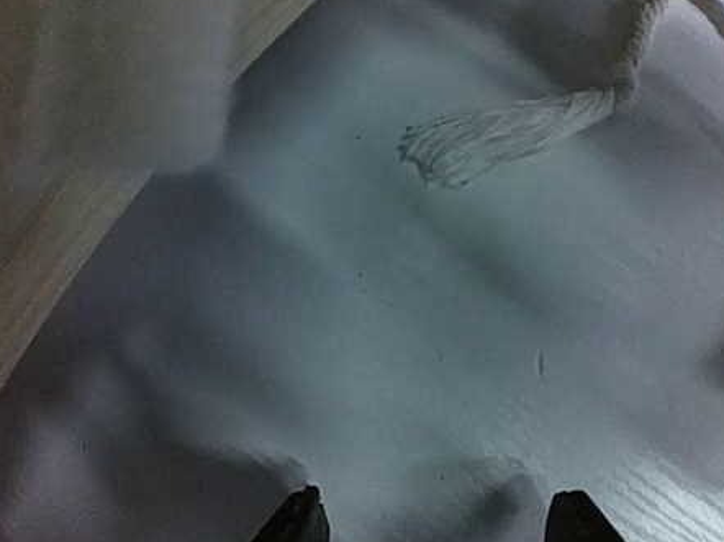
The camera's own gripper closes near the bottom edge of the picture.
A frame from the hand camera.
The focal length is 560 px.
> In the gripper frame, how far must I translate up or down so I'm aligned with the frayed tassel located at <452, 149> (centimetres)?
Up: 5.2cm.
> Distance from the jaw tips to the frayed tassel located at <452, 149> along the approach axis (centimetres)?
5.8cm.
